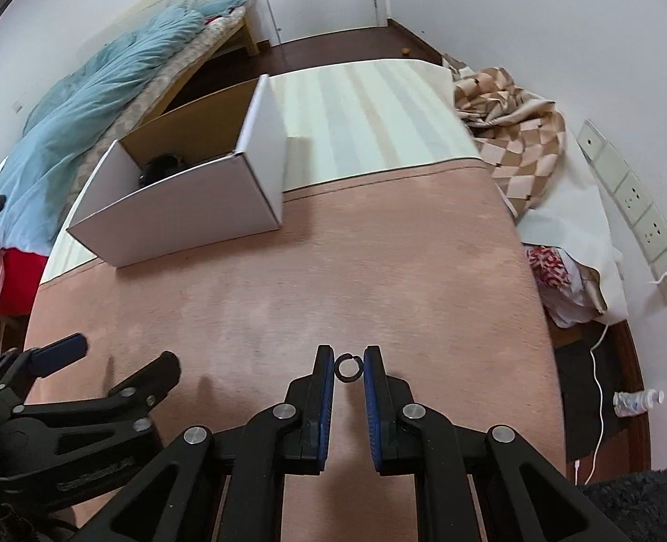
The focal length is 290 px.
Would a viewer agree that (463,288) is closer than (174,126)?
Yes

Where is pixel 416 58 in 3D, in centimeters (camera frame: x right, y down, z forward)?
(44.2, -118.4, 125.3)

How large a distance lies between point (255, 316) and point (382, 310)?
0.077 meters

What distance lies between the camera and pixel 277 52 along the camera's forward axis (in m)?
1.672

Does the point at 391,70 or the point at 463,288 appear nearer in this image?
the point at 463,288

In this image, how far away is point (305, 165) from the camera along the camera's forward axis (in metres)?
0.233

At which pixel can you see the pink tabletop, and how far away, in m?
(397, 266), 0.172 m

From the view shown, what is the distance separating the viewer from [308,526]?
0.354ft

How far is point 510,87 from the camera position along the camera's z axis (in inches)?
21.90

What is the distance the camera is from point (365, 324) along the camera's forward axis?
159 millimetres

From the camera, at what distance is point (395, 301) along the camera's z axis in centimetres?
16.2

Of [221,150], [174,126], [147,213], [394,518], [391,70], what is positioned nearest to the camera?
[394,518]

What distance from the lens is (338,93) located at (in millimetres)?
291

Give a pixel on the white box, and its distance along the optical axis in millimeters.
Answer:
(185, 214), 177 millimeters

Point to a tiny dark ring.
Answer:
[349,366]

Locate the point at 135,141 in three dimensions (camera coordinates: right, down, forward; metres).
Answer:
(-0.207, -0.135, 0.229)

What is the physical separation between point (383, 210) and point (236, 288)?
112 millimetres

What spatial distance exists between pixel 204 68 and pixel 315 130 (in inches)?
98.09

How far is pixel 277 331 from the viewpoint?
16.6 cm

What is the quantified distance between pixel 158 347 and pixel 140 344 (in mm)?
22
